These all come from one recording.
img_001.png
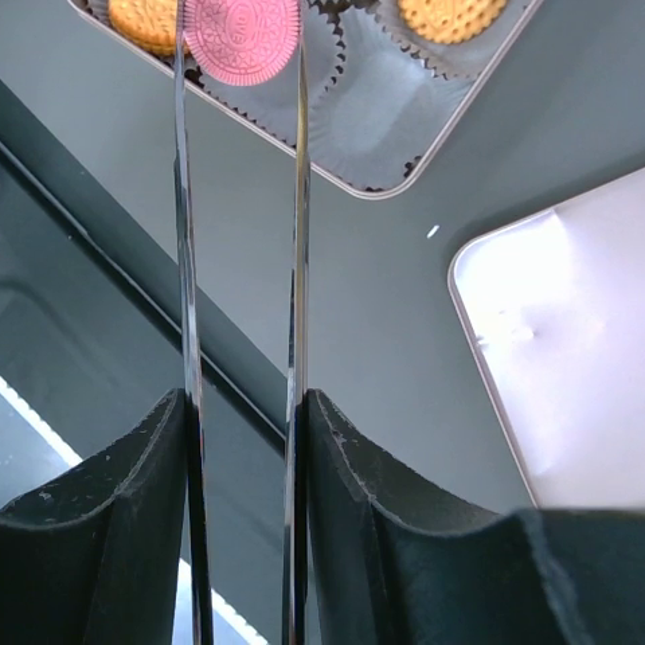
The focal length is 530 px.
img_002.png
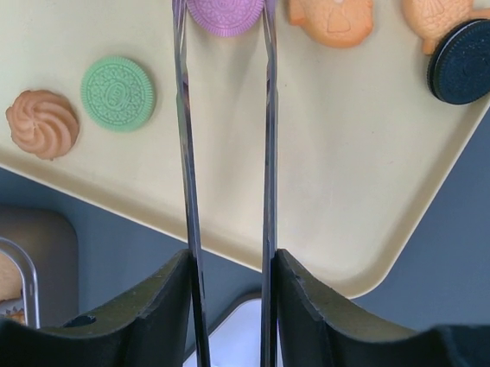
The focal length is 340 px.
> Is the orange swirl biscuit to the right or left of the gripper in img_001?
Right
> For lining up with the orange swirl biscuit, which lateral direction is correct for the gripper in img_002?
Left
